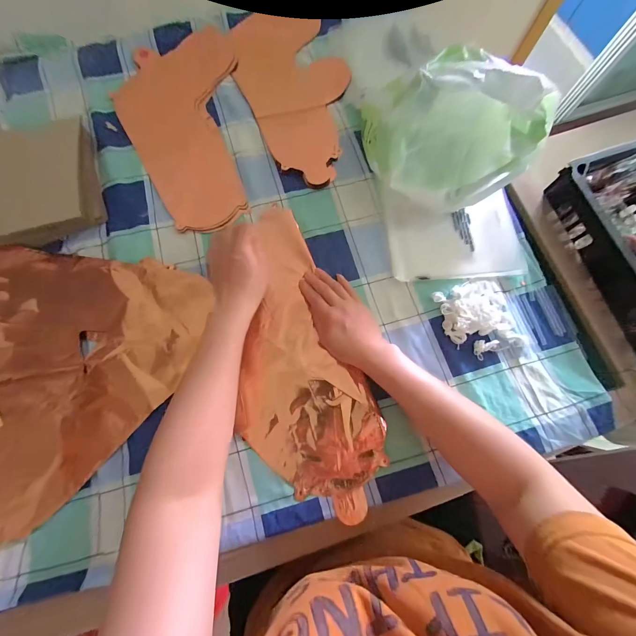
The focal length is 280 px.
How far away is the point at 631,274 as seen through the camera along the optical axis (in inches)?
16.00

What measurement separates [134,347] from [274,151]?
1.270 ft

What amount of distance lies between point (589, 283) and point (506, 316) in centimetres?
15.4

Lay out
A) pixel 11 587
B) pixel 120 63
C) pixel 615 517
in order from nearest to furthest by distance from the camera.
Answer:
pixel 11 587 → pixel 120 63 → pixel 615 517

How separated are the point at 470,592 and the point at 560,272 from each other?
1.460ft

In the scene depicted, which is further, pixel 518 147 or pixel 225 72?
pixel 225 72

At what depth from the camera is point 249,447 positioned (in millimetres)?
377

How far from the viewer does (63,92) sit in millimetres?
529

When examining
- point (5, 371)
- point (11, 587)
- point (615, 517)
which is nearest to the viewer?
point (11, 587)

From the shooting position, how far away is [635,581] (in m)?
0.19

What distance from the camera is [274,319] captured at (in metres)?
0.41

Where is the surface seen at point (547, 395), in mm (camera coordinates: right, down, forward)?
(314, 105, 387)

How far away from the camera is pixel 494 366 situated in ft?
1.31

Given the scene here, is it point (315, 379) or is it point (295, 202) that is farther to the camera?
point (295, 202)

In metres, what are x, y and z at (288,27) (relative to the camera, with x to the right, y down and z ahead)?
(-0.059, -0.585, 0.571)

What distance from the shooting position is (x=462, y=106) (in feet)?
1.50

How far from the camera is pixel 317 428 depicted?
1.256ft

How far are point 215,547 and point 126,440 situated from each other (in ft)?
0.66

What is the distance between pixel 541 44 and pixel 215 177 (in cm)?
233.7

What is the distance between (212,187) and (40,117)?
1.213 feet

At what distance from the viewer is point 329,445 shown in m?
0.37

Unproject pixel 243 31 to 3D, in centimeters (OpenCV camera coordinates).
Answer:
(-14.7, -56.4, 55.9)

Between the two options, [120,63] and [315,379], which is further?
[120,63]
